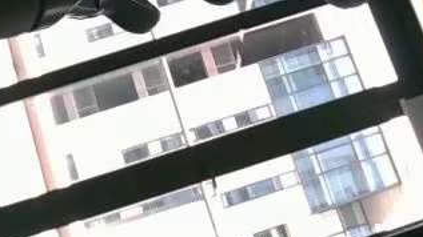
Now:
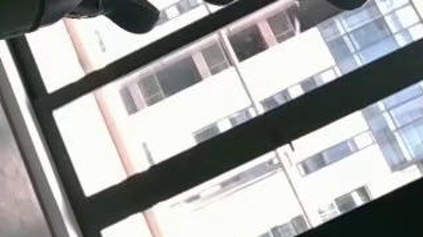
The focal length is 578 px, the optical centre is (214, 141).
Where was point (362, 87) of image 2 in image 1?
[293, 132]
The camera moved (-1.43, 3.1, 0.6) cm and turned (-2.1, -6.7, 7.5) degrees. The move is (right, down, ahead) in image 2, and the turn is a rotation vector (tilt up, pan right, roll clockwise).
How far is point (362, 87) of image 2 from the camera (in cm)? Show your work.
Same point in image 1: (293, 132)
Lens distortion: small
Without the rotation = (293, 132) rotated by (2.1, 6.7, -7.5) degrees = (360, 95)
Parallax in y = 95 − 87 = 8 px, too small to triangulate
Depth ≈ 189.9 cm
